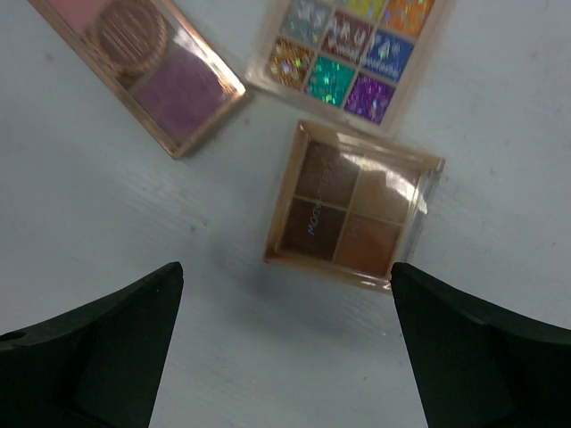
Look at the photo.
Input: Which direction, left or right, would the glitter palette near column 358, row 53 need to go to end up on the other side of the pink-purple palette near column 147, row 63 as seen by the camera?
Output: left
Input: Copying the photo's arrangement of the glitter palette near column 358, row 53 and the pink-purple palette near column 147, row 63 onto a shelf, which side would the pink-purple palette near column 147, row 63 occupy, right or left?
Output: left
Input: Measuring distance in pixels from the image's bottom edge, which of the pink-purple palette near column 147, row 63 or the brown four-pan palette near column 351, row 209 is closer?
Output: the brown four-pan palette
